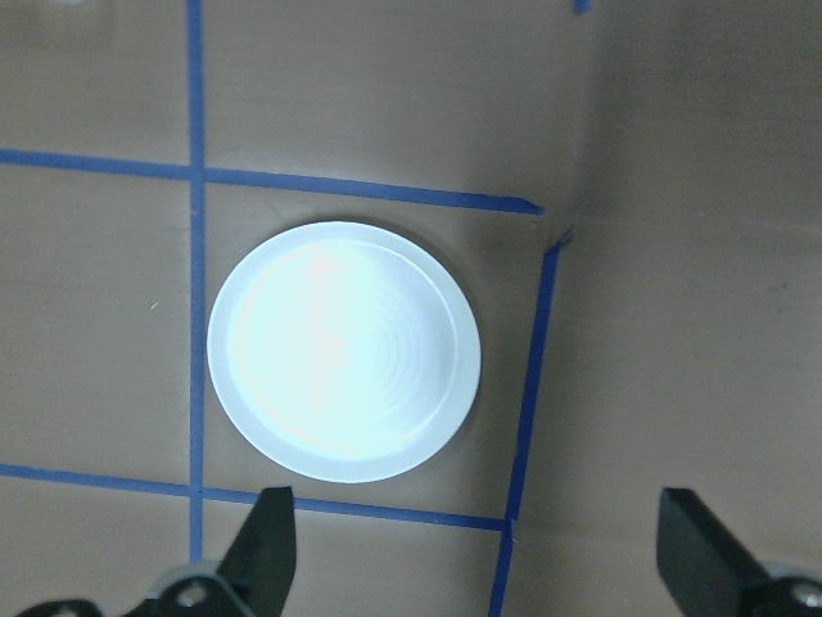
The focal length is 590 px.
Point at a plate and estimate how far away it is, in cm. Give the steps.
Location: (343, 337)
Endpoints: (208, 351), (479, 351)
Size in pixels = 479 - 208 = 271 px
True size ≈ 18.5 cm
Depth = focal length × true size / size in pixels = 590 × 18.5 / 271 = 40.3 cm
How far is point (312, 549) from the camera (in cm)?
45.6
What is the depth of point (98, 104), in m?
0.38
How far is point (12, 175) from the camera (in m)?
0.40
